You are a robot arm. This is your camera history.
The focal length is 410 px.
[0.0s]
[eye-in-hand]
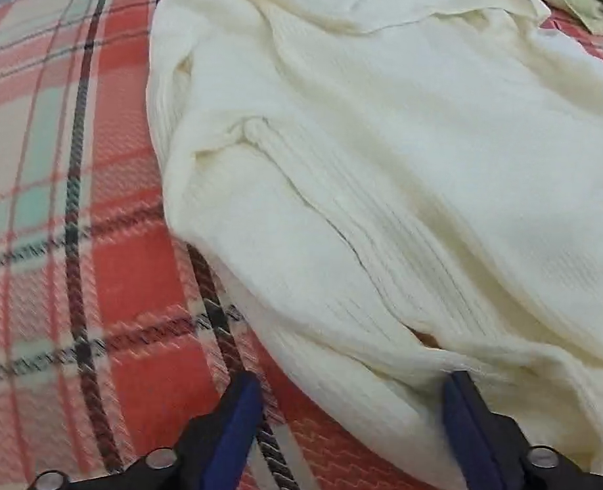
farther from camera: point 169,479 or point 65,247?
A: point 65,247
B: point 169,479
A
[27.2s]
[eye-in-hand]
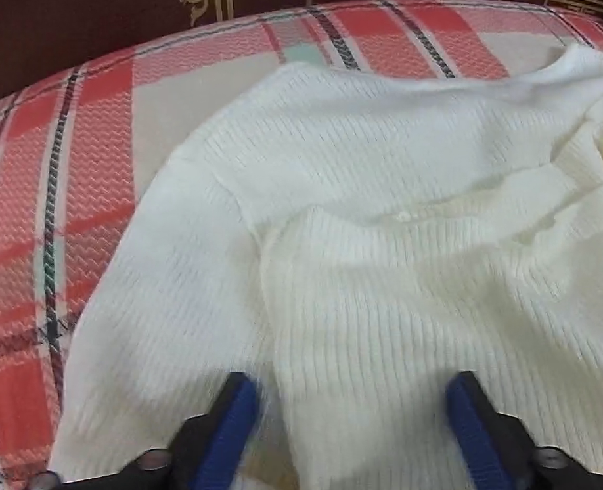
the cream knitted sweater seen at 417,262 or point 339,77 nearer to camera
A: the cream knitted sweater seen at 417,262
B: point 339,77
A
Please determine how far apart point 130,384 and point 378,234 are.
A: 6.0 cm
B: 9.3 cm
B
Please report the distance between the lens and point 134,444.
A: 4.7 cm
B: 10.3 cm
B
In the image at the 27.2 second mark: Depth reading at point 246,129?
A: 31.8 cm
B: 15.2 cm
B
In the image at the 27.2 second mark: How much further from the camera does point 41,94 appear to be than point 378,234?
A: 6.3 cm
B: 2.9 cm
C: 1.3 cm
A
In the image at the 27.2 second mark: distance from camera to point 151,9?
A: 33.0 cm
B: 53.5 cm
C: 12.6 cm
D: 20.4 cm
D
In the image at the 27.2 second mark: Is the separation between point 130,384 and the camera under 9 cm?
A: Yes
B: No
B
